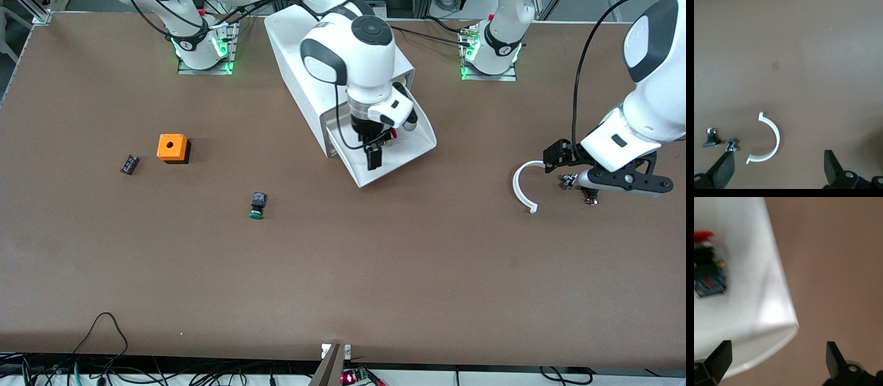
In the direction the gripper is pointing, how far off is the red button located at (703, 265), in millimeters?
66
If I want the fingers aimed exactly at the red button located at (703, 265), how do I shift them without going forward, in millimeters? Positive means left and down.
[109, -82]
